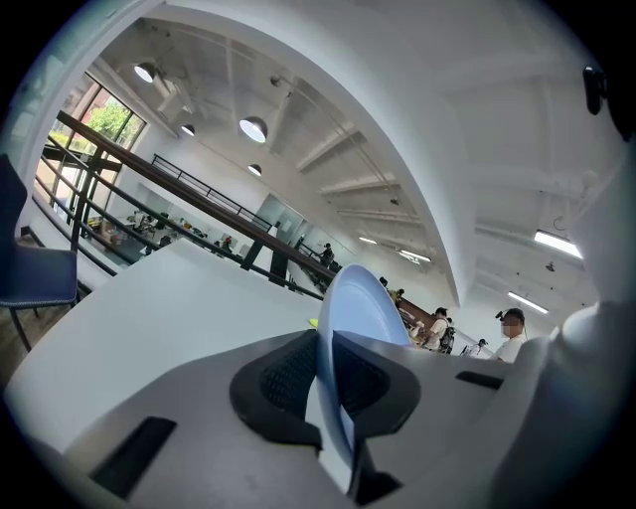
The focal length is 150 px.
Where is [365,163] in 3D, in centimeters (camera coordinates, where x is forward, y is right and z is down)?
(351.6, 127.2, -249.8)

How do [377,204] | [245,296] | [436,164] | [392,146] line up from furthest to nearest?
[377,204] > [436,164] > [392,146] > [245,296]

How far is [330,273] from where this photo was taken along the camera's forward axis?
3.883 ft

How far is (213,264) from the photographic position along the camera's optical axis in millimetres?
615

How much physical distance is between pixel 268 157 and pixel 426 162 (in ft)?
18.70

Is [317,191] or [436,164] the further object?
[317,191]

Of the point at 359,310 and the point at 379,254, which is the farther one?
the point at 379,254

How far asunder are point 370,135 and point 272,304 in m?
1.49

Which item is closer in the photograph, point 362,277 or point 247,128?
point 362,277

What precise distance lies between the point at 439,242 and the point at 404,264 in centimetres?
423.0

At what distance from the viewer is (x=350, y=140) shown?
10.029ft

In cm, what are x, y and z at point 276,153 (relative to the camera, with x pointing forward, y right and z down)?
(518.1, -160.7, -413.6)

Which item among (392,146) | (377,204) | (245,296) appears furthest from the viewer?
(377,204)

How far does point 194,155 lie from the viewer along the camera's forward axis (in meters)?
4.03

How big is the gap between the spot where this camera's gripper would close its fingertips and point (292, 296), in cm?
81.2

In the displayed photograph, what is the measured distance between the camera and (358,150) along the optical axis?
3.24 meters

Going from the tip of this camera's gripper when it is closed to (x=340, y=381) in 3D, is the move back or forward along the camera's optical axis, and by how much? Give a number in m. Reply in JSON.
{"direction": "back", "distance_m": 0.026}

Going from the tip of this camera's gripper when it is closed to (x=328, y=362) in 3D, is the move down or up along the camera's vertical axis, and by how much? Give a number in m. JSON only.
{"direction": "down", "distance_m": 0.021}

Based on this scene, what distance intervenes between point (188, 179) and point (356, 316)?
7.02 metres

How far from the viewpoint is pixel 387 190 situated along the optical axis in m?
3.78

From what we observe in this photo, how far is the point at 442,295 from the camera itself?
14.581 feet

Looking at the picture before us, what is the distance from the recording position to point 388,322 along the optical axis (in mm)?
214

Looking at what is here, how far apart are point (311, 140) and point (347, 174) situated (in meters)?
1.54

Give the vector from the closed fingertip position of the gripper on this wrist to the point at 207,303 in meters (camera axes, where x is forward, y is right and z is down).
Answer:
(0.283, -0.346, 0.089)

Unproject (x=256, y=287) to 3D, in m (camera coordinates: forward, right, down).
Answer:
(0.712, -0.300, 0.151)

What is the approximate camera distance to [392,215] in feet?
15.13

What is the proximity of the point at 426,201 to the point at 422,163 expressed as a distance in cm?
41.3
